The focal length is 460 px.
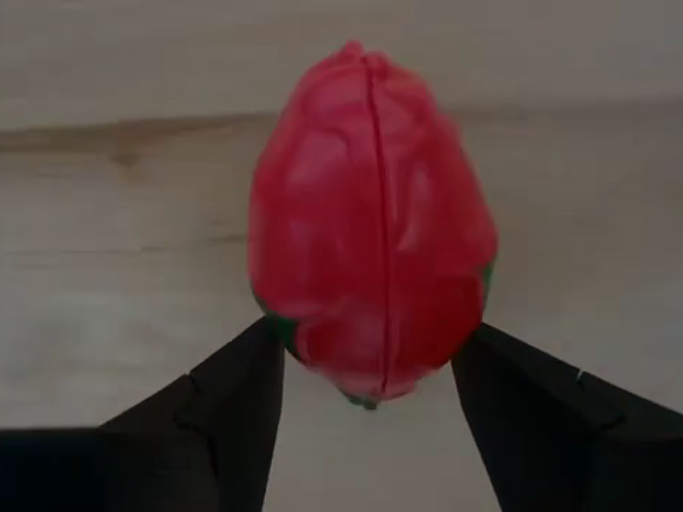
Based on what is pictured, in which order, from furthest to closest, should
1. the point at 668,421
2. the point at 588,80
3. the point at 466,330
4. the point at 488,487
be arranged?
1. the point at 488,487
2. the point at 588,80
3. the point at 466,330
4. the point at 668,421

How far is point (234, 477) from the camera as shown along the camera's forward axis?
68mm

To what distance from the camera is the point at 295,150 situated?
0.081 meters

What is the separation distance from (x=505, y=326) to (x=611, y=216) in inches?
1.49

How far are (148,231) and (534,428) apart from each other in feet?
0.336

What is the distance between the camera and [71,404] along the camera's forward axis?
0.139 meters

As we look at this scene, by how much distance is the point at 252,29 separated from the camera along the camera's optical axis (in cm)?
10.9

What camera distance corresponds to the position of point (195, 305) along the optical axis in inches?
5.05

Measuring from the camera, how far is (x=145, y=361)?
0.439 ft

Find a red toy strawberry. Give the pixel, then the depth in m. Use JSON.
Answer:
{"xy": [373, 229], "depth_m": 0.077}

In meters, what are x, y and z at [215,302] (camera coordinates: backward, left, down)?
(-0.128, 0.035, 0.013)

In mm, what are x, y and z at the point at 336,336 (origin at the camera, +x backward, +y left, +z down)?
(-82, 1, 14)

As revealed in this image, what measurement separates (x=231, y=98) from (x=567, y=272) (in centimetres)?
9.6

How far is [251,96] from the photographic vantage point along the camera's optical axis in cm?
11.3

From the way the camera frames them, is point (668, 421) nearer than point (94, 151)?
Yes

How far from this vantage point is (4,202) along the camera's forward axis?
0.123m

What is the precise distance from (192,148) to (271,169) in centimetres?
4.3

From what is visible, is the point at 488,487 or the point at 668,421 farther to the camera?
the point at 488,487
